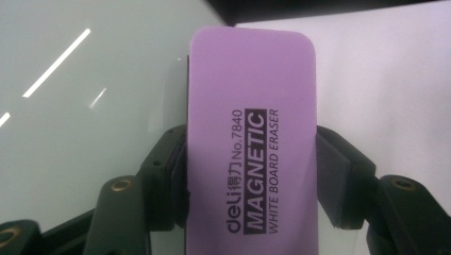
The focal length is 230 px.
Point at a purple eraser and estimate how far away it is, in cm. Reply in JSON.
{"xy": [252, 217], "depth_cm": 7.7}
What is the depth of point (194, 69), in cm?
8.1
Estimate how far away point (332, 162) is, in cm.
7.2
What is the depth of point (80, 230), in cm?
6.1
